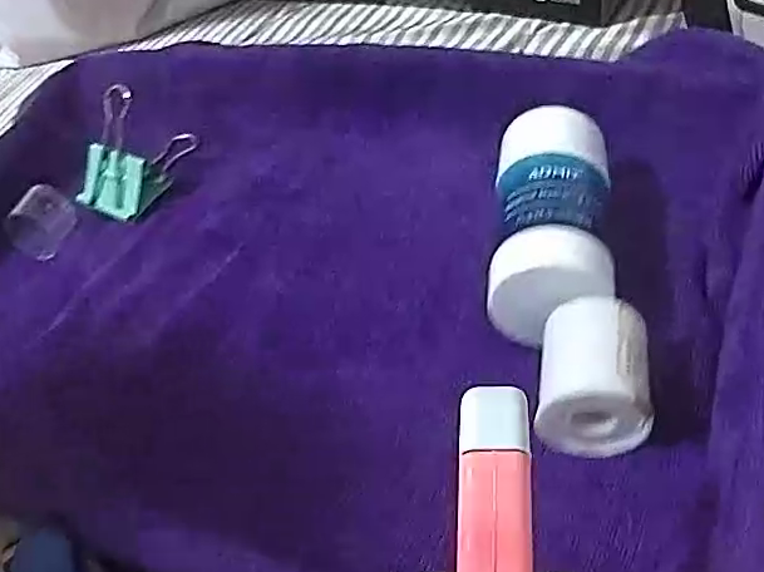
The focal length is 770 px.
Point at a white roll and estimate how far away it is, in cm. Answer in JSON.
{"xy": [594, 410], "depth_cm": 19.4}
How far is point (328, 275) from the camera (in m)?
0.254
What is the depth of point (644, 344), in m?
0.198
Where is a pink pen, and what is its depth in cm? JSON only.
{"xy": [496, 512], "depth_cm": 12.1}
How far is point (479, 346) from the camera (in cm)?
23.0
